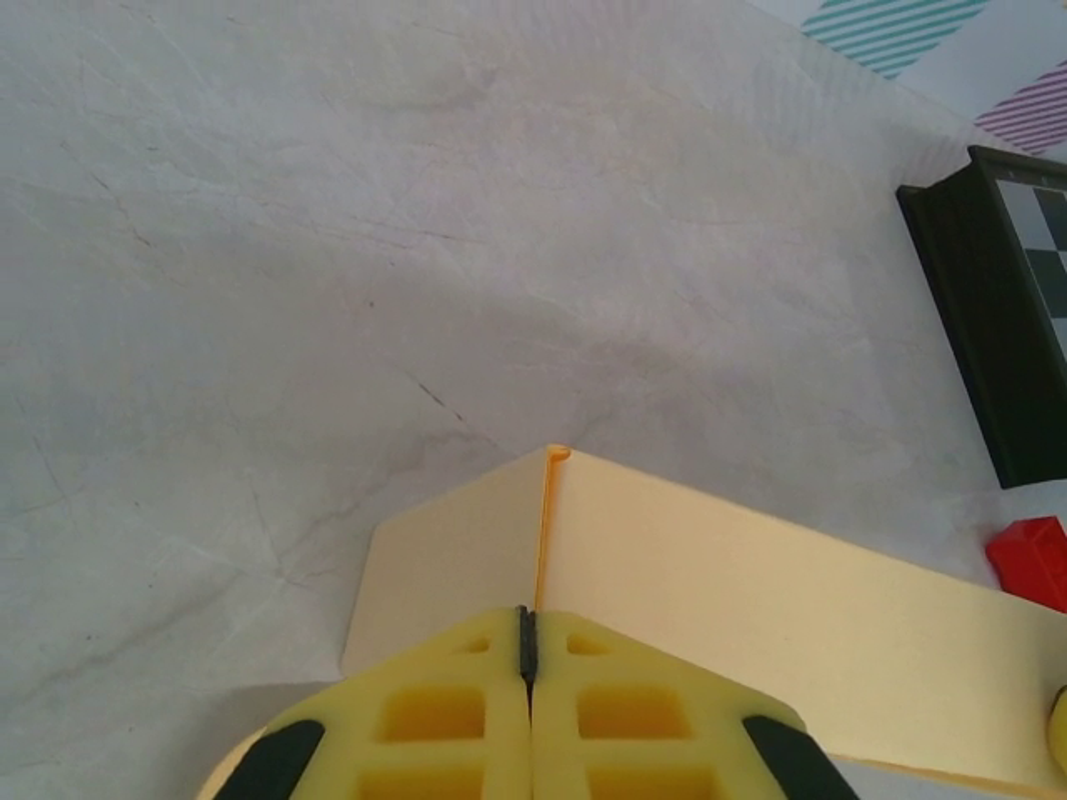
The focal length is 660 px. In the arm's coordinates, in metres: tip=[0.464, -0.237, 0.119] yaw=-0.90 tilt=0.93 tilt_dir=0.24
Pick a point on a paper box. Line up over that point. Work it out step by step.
Paper box: pixel (921, 670)
Where the gripper would land: (366, 650)
Gap right in the image ≈ 0.082 m
Gap up in the image ≈ -0.004 m
Image right, in the arm's axes = (cos(yaw), sin(yaw)) = (cos(-0.90), sin(-0.90)) = (0.622, -0.783)
Image up, in the arm's axes = (-sin(yaw), cos(yaw)) = (0.783, 0.622)
Move = gap right * image right + gap up * image up = 0.082 * (0.622, -0.783) + (-0.004) * (0.783, 0.622) = (0.048, -0.067) m
Goal = tip + move = (0.464, -0.237) + (0.048, -0.067) = (0.512, -0.304) m
Distance to move = sqrt(0.048^2 + (-0.067)^2) = 0.082 m
Lined up to begin with (within 0.02 m)? 0.082 >= 0.02, so no
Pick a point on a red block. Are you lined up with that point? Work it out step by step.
Red block: pixel (1027, 554)
Where the gripper would land: (366, 650)
Gap right in the image ≈ 0.308 m
Gap up in the image ≈ 0.040 m
Image right, in the arm's axes = (cos(yaw), sin(yaw)) = (cos(-0.90), sin(-0.90)) = (0.622, -0.783)
Image up, in the arm's axes = (-sin(yaw), cos(yaw)) = (0.783, 0.622)
Move = gap right * image right + gap up * image up = 0.308 * (0.622, -0.783) + 0.040 * (0.783, 0.622) = (0.223, -0.216) m
Goal = tip + move = (0.464, -0.237) + (0.223, -0.216) = (0.687, -0.453) m
Distance to move = sqrt(0.223^2 + (-0.216)^2) = 0.310 m
Lined up (within 0.02 m)? 0.310 >= 0.02, so no
